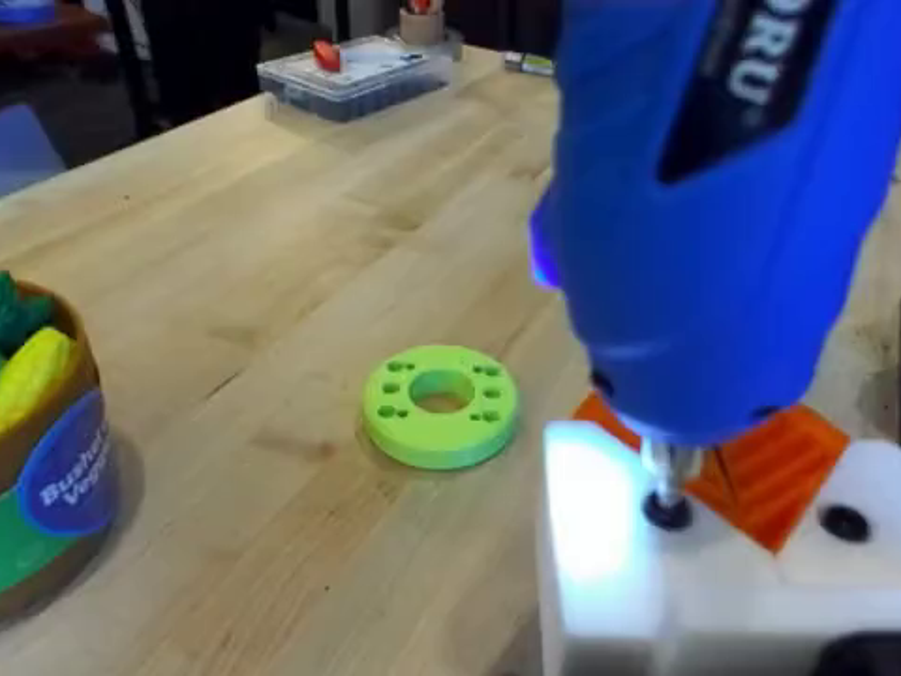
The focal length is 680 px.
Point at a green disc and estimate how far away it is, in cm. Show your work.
Position in the image: (442, 400)
Opposite edges: (363, 407), (517, 407)
Size in the image = 517 - 363 = 154 px
Actual size ≈ 8.5 cm
Distance from the camera = focal length × actual size / size in the image = 680 × 8.5 / 154 = 37.5 cm
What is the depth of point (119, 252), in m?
0.514
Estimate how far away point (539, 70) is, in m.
0.925
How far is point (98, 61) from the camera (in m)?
3.201
